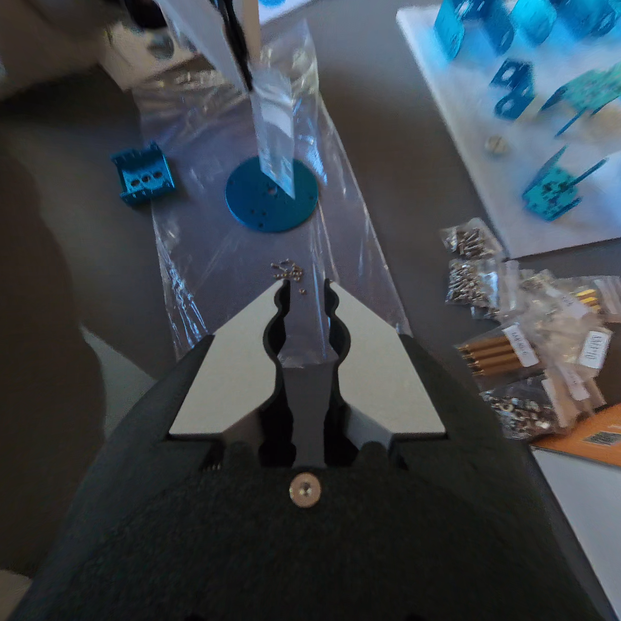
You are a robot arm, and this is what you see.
Quick one: how much further out is the small blue block at (x=144, y=174) than the bag at (x=275, y=134) in m? A rough figure will do. Answer in a sentence. Measured from the camera, the small blue block at (x=144, y=174) sits behind the bag at (x=275, y=134) by 0.08 m.
Let me know the depth of the round blue disc at (x=272, y=201). Use m. A rough figure will do. Answer in a sentence. The round blue disc at (x=272, y=201) is at a depth of 0.22 m.
In three-dimensional space, how far apart are the round blue disc at (x=272, y=201) and the spot at (x=191, y=129) in m? A rough figure will do. Answer in a sentence. The real-world distance between the round blue disc at (x=272, y=201) and the spot at (x=191, y=129) is approximately 0.11 m.
How much more remote from the camera is the spot at (x=191, y=129) than the spot at (x=270, y=118) in m? A rough figure will do. Answer in a sentence. Along the optical axis, the spot at (x=191, y=129) is offset behind the spot at (x=270, y=118) by 0.10 m.
Give me the range from the camera to the spot at (x=270, y=208). Use m. A rough figure will do. Answer in a sentence. The range from the camera to the spot at (x=270, y=208) is 0.22 m.
How far does the spot at (x=310, y=209) lie from the point of view of this shot in m? A rough figure will do. Answer in a sentence. The distance between the camera and the spot at (x=310, y=209) comes out to 0.22 m.
The spot at (x=434, y=287) — depth in m? A rough figure will do. Answer in a sentence. Looking through the camera, the spot at (x=434, y=287) is about 0.21 m away.
The spot at (x=492, y=88) is how far from the camera in m? A rough figure will do. Answer in a sentence. Along the camera's viewing axis, the spot at (x=492, y=88) is 0.27 m out.
